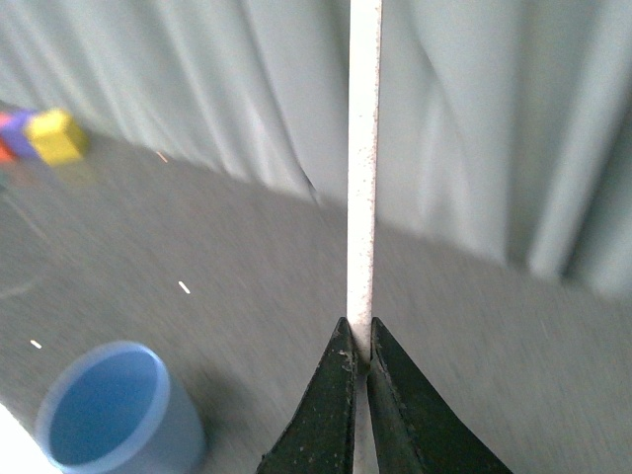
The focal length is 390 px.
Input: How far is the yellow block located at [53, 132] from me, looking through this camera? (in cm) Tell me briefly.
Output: Looks like 72.9 cm.
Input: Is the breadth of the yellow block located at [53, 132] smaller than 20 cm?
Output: Yep.
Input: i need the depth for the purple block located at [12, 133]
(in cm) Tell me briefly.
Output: It's roughly 76.0 cm from the lens.
